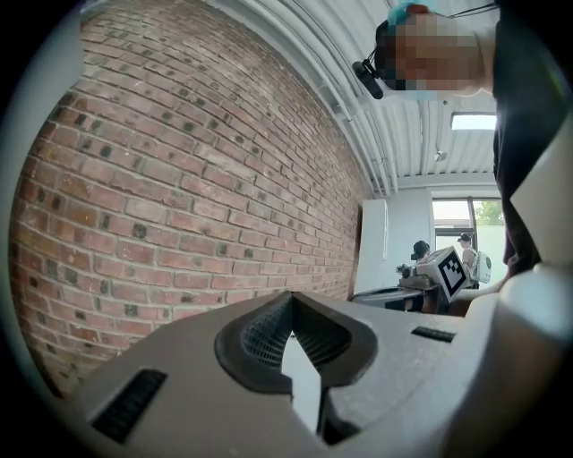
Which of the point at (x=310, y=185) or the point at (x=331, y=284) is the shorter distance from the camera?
the point at (x=310, y=185)

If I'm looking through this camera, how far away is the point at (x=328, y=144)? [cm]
101.1 cm

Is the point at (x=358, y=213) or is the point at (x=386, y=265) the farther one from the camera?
the point at (x=386, y=265)

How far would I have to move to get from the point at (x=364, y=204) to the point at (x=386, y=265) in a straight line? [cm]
140.9 cm

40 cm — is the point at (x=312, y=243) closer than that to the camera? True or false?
false

